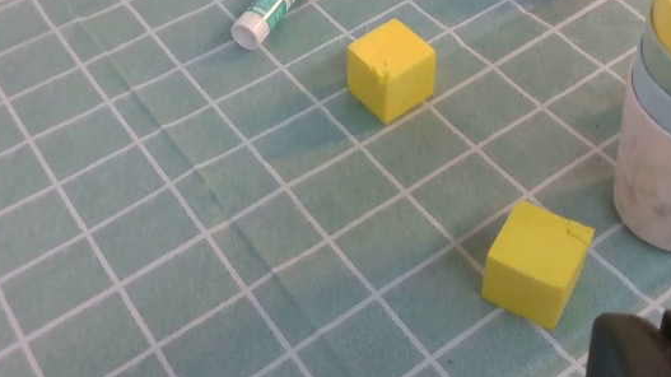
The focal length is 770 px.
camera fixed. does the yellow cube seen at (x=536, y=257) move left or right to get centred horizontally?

left

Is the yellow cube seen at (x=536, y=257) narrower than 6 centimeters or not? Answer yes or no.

yes

